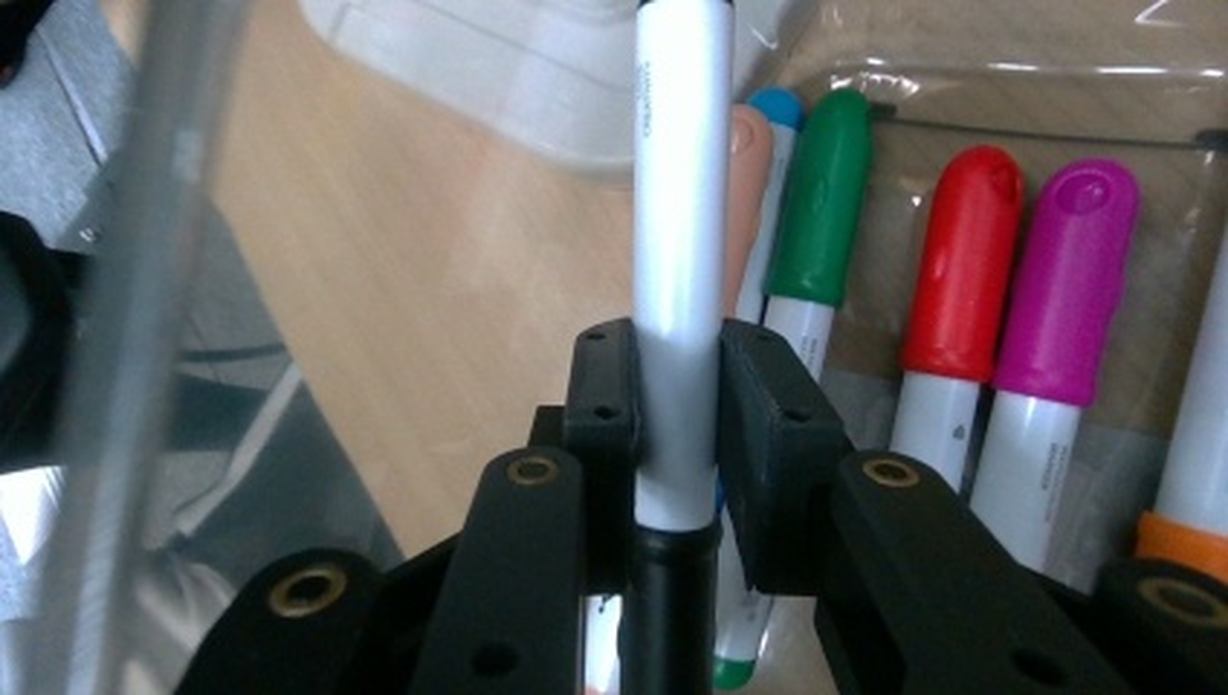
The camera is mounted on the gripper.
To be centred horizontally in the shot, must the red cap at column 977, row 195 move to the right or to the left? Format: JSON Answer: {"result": "left"}
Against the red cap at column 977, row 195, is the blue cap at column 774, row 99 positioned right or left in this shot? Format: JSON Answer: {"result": "left"}
